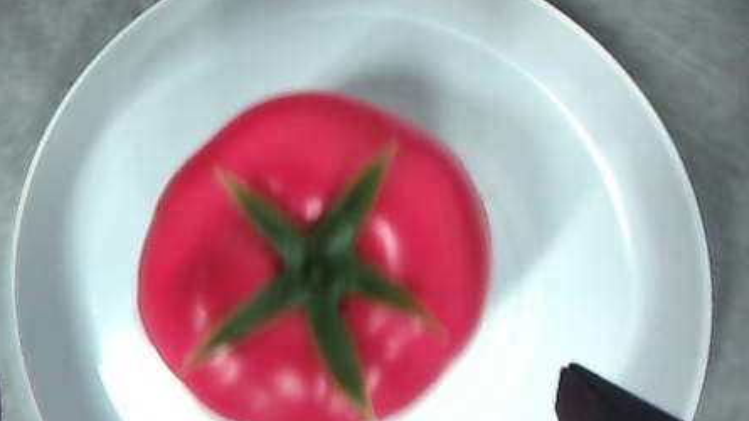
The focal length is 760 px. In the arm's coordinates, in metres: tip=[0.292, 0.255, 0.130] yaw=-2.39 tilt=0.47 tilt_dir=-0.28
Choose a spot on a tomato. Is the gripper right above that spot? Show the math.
Tomato: pixel (315, 277)
Going straight down, the gripper lands at: (324, 356)
Offset right in the picture ≈ -0.002 m
Offset up in the picture ≈ 0.017 m
Picture right, in the arm's axes = (cos(yaw), sin(yaw)) = (cos(-2.39), sin(-2.39)) = (-0.731, -0.683)
Picture up, in the arm's axes = (-sin(yaw), cos(yaw)) = (0.683, -0.731)
Move = offset right × picture right + offset up × picture up = -0.002 × (-0.731, -0.683) + 0.017 × (0.683, -0.731) = (0.013, -0.011) m
Goal = tip + move = (0.292, 0.255) + (0.013, -0.011) = (0.305, 0.244) m
Length of the move = √(0.013² + (-0.011)²) = 0.017 m
Lined up (within 0.02 m)? 0.017 < 0.02, so yes
